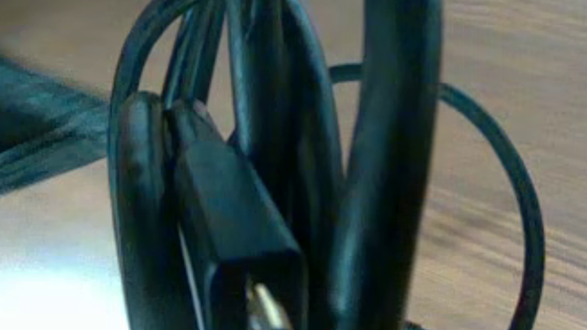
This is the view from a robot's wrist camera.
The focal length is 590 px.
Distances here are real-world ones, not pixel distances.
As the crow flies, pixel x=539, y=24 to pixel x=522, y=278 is 18.4 centimetres.
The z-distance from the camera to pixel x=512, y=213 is 40.7 centimetres.
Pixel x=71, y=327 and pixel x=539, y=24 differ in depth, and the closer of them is pixel x=539, y=24.
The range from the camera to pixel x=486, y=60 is 44.1 centimetres.
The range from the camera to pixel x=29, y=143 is 19.1 centimetres.
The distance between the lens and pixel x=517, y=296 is 39.3 centimetres.
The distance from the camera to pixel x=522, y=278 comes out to 39.4 centimetres.
